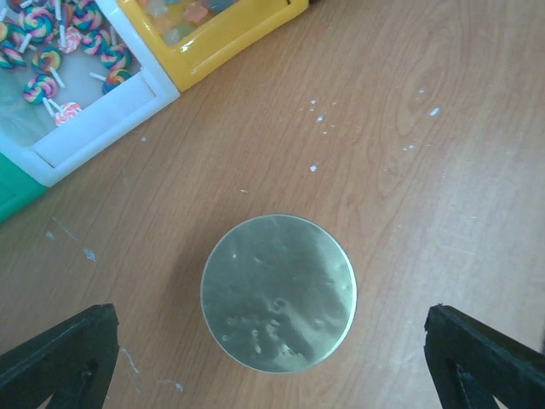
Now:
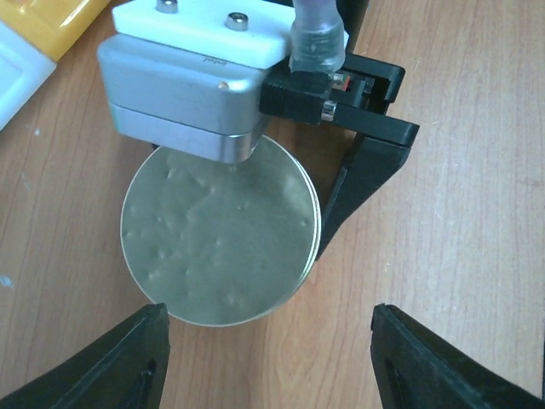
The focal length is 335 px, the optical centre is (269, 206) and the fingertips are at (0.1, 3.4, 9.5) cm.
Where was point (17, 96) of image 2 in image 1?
[143, 113]
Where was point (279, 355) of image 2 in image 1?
[302, 376]
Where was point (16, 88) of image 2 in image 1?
[146, 107]
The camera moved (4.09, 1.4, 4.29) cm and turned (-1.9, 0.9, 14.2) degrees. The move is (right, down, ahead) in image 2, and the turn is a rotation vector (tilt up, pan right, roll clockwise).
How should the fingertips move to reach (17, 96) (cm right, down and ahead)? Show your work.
Match in image 1: (143, 113)
Lens distortion: small
Corrected for the turn = (143, 113) rotated by (1.9, -0.9, -14.2) degrees = (115, 135)
Shift in x = 115 − 17 = 98 px
Pixels from centre = 115 − 269 = -154 px
Depth = (focal length × move right − pixels from centre × move ahead) ÷ shift = (335 × 4.09 − (-154) × 4.29) ÷ 98 = (1370.15 − (-660.66)) ÷ 98 = 2030.81 ÷ 98 = 20.7 cm
Right of the camera ≈ -15.8 cm
Down from the camera ≈ -6.9 cm
Offset = (right, down, depth) − fingertips = (-15.8, -6.9, 20.7) − (0.1, 3.4, 9.5) = (-15.9, -10.3, 11.2) cm
Would the fingertips close on that exact spot? no
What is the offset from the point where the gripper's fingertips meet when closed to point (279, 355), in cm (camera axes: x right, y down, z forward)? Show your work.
Match in image 1: (302, 376)
Lens distortion: small
Corrected for the turn = (302, 376) rotated by (1.9, -0.9, -14.2) degrees = (335, 350)
Shift in x = 335 − 279 = 56 px
Pixels from centre = 335 − 269 = 66 px
Depth = (focal length × move right − pixels from centre × move ahead) ÷ shift = (335 × 4.09 − 66 × 4.29) ÷ 56 = (1370.15 − 283.14) ÷ 56 = 1087.01 ÷ 56 = 19.4 cm
Right of the camera = (x − centre x) × depth ÷ focal length = (279 − 269) × 19.4 ÷ 335 = 0.6 cm
Down from the camera = (y − centre y) × depth ÷ focal length = (355 − 206) × 19.4 ÷ 335 = 8.6 cm
Offset = (right, down, depth) − fingertips = (0.6, 8.6, 19.4) − (0.1, 3.4, 9.5) = (0.5, 5.2, 9.9) cm
Would the fingertips close on that exact spot? no
